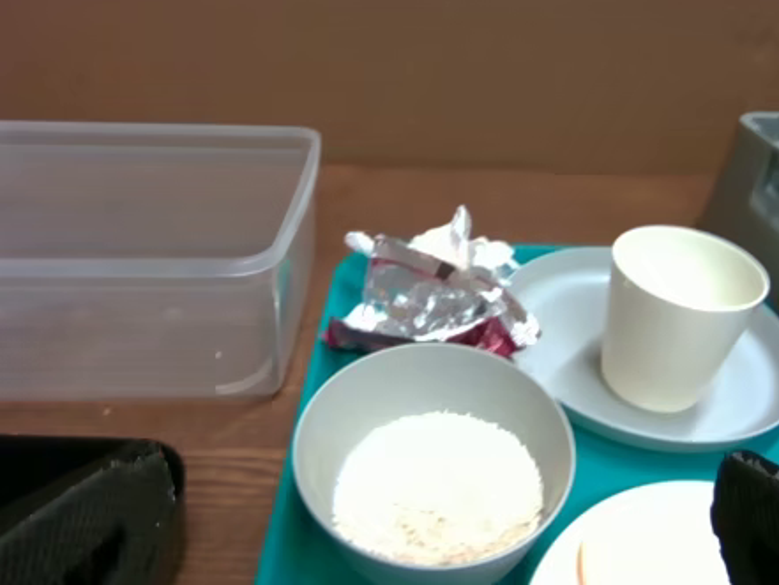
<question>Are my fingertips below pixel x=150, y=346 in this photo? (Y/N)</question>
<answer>Y.</answer>
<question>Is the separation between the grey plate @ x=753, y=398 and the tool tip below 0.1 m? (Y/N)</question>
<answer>N</answer>
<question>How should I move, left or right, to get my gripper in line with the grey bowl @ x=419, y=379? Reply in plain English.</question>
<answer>In the photo, the grey bowl @ x=419, y=379 is found to the left of the gripper.</answer>
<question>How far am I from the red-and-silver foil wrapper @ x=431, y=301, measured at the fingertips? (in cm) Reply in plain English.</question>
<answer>The distance separating the red-and-silver foil wrapper @ x=431, y=301 from the fingertips is 24.8 cm.</answer>
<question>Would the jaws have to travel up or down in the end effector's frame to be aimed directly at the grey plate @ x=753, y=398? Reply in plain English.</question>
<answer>In the gripper's own frame, the vertical direction toward the grey plate @ x=753, y=398 is down.</answer>
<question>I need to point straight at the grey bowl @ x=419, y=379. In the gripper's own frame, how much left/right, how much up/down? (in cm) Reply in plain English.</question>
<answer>To line the gripper up with the grey bowl @ x=419, y=379 in its own frame, it should move 1.2 cm to the left and 11.3 cm down.</answer>
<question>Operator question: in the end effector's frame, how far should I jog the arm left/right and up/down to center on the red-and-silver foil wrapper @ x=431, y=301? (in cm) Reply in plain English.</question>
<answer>Aligning the claw with the red-and-silver foil wrapper @ x=431, y=301 in the gripper's frame takes 0.7 cm to the left and 9.6 cm down.</answer>
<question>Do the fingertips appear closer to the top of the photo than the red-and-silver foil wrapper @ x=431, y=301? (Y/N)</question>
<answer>N.</answer>
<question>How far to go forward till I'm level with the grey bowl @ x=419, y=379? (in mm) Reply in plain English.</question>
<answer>Along the gripper's pointing direction, the grey bowl @ x=419, y=379 lies ahead of the fingertips by 175 mm.</answer>
